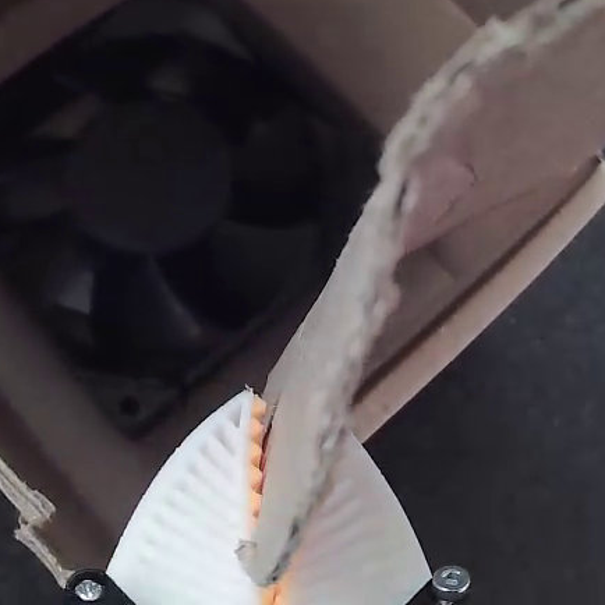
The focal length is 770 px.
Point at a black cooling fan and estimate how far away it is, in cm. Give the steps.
Location: (141, 179)
Edge pixels: (23, 296), (284, 87)
Apparent span = √((284 − 23)² + (296 − 87)²) = 334 px
Actual span ≈ 9.4 cm
Distance from the camera = focal length × actual span / apparent span = 770 × 9.4 / 334 = 21.7 cm
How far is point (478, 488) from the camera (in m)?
0.204
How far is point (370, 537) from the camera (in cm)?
11.4
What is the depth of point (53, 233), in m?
0.199
